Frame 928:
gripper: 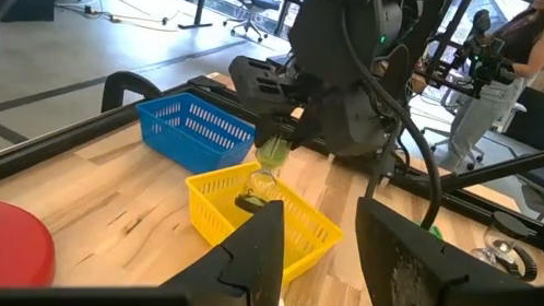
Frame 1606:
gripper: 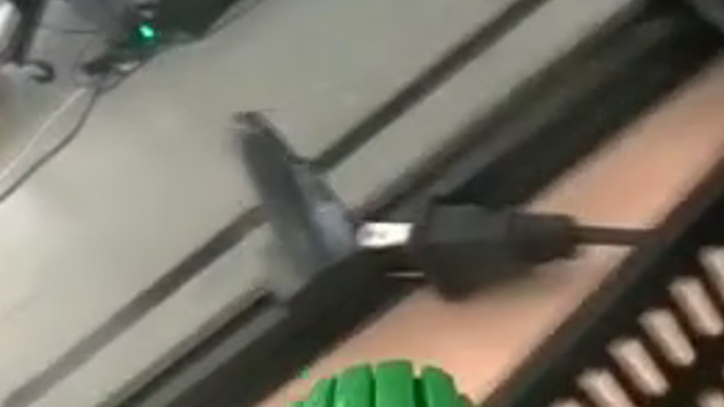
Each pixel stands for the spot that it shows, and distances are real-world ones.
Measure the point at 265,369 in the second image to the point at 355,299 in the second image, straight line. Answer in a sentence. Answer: I'd say 3.1 cm.
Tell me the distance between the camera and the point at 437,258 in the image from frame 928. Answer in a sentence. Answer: Its depth is about 6.6 cm.
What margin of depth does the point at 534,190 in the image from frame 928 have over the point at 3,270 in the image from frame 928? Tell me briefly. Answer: Something like 182.9 cm.
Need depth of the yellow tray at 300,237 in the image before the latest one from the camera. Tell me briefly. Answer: Roughly 41.6 cm.
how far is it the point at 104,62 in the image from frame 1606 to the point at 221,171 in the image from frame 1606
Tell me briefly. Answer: Close to 97.7 cm.
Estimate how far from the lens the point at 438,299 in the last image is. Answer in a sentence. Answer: That's 23.1 cm.
